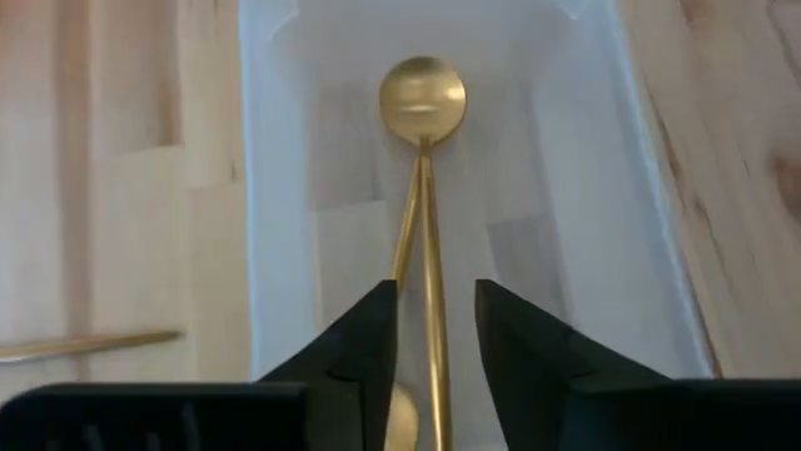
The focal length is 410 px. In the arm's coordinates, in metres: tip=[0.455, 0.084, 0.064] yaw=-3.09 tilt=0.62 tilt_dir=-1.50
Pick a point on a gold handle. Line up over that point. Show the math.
Gold handle: pixel (432, 251)
Spot straight below the gripper: (430, 315)
Error right in the image ≈ 0.001 m
Error up in the image ≈ 0.028 m
Image right, in the arm's axes = (cos(yaw), sin(yaw)) = (cos(-3.09), sin(-3.09)) = (-0.999, -0.052)
Image up, in the arm's axes = (-sin(yaw), cos(yaw)) = (0.052, -0.999)
Move = error right × image right + error up × image up = 0.001 × (-0.999, -0.052) + 0.028 × (0.052, -0.999) = (0.000, -0.028) m
Goal = tip + move = (0.455, 0.084) + (0.000, -0.028) = (0.455, 0.056) m
Distance to move = √(0.000² + (-0.028)²) = 0.028 m
Lined up to begin with (within 0.02 m)? 0.028 ≥ 0.02, so no
